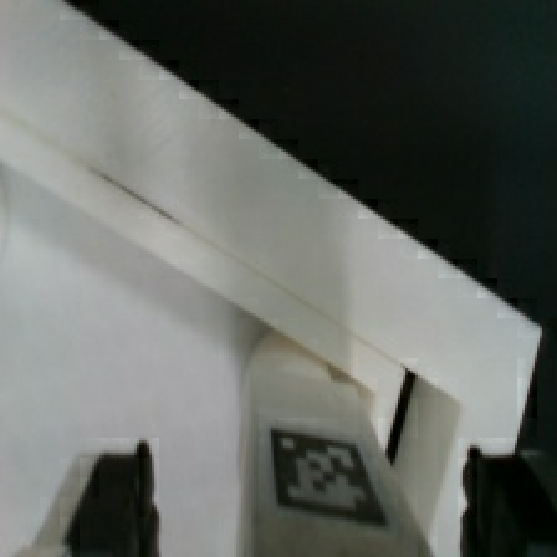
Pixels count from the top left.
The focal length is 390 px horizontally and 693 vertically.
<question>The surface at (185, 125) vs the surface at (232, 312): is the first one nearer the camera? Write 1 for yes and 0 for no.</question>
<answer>1</answer>
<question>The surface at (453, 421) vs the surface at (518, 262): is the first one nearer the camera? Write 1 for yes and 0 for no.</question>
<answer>1</answer>
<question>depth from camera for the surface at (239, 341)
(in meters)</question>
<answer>0.137 m</answer>
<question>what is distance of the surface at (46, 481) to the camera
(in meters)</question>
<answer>0.137 m</answer>
